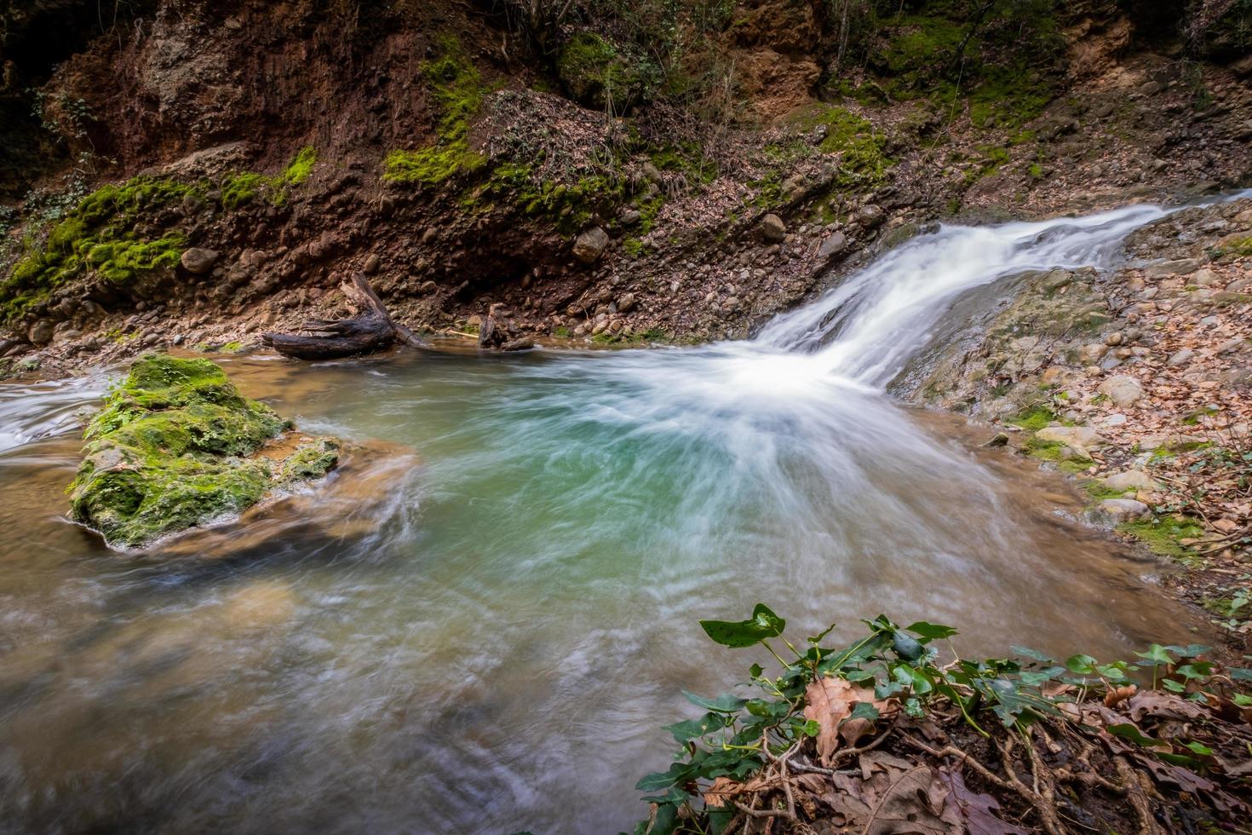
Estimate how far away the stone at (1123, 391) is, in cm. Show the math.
Endpoints: (1107, 378), (1137, 401)
Real span ~ 30.0 cm
Span in pixels = sqrt((1137 - 1107)**2 + (401 - 378)**2) = 38 px
Focal length ~ 500 px
Distance = focal length * real span / span in pixels = 500 * 30.0 / 38 = 394.7 cm
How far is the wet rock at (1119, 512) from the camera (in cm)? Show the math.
Endpoints: (1089, 520), (1145, 503)
Real span ~ 36.7 cm
Span in pixels = sqrt((1145 - 1089)**2 + (520 - 503)**2) = 59 px
Distance = focal length * real span / span in pixels = 500 * 36.7 / 59 = 311.0 cm
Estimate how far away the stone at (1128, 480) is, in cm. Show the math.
Endpoints: (1103, 484), (1159, 483)
Real span ~ 36.9 cm
Span in pixels = sqrt((1159 - 1103)**2 + (484 - 483)**2) = 56 px
Distance = focal length * real span / span in pixels = 500 * 36.9 / 56 = 329.5 cm
